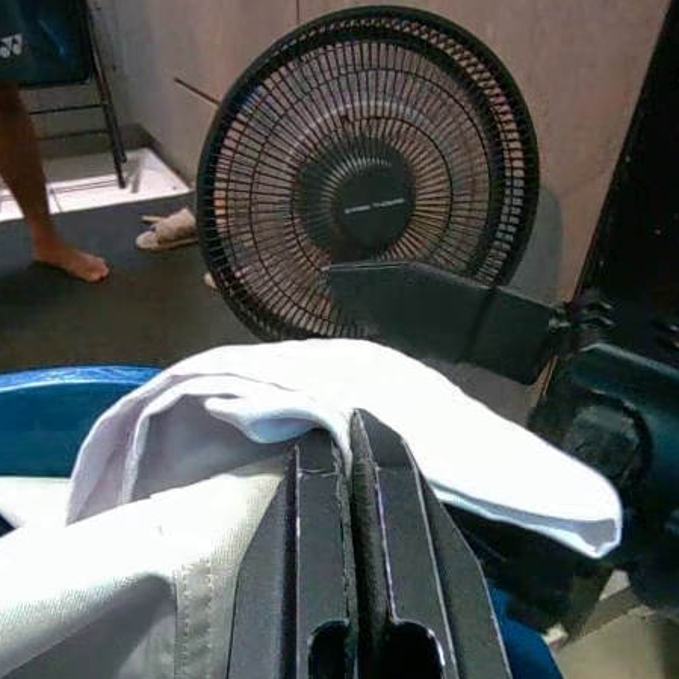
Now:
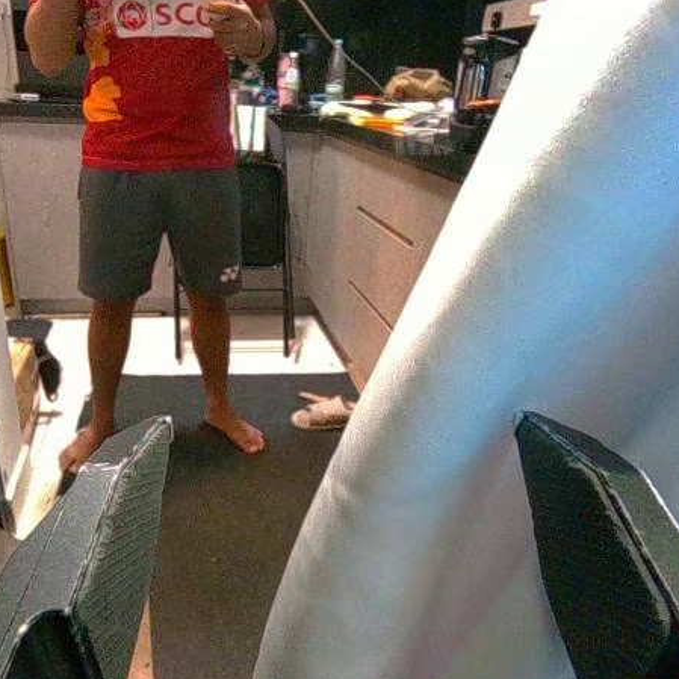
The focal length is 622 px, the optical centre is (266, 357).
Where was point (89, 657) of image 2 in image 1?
on the gripper
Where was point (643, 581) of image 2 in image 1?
on the gripper
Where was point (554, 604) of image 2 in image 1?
on the gripper
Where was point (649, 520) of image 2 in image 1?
on the gripper
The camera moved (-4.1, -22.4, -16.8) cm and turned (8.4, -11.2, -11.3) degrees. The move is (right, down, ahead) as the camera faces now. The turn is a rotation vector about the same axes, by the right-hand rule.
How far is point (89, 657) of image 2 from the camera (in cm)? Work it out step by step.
In image 1: it moves with the camera, so can't triangulate
Depth ≈ 7.2 cm
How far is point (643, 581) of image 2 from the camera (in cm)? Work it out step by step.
In image 1: it moves with the camera, so can't triangulate
Depth ≈ 7.2 cm
